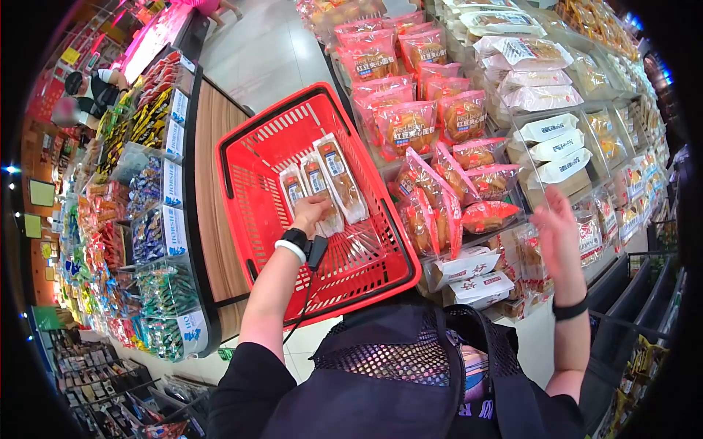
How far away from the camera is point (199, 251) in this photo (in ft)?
2.293

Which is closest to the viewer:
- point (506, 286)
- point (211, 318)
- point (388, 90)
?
point (506, 286)

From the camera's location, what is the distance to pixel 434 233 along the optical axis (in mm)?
388

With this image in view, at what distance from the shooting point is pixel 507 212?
14.22 inches

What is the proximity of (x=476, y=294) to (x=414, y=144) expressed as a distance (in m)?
0.319

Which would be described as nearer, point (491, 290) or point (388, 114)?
point (491, 290)

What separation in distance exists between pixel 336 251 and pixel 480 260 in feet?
1.291

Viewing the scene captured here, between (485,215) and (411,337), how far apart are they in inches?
11.18

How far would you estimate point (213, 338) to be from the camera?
63.3cm

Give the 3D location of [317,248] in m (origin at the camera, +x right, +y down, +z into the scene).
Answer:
(-0.069, 0.067, 0.448)

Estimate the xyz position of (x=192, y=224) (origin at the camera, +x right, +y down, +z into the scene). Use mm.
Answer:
(-603, 37, 705)

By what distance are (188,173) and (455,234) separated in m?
0.960

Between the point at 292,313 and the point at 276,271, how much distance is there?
13.6 cm

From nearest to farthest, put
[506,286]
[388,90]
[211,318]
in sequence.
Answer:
[506,286], [388,90], [211,318]

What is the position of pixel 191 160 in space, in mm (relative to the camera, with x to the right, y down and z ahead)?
(-682, -235, 766)

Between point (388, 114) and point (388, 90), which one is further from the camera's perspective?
point (388, 90)

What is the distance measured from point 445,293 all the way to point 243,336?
41.3cm

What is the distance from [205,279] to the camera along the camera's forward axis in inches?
27.23

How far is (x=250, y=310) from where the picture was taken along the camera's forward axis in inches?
11.92

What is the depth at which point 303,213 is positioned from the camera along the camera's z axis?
471 millimetres

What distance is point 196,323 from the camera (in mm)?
578

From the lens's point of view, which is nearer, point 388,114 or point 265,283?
point 265,283

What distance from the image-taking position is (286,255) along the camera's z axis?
0.402 metres
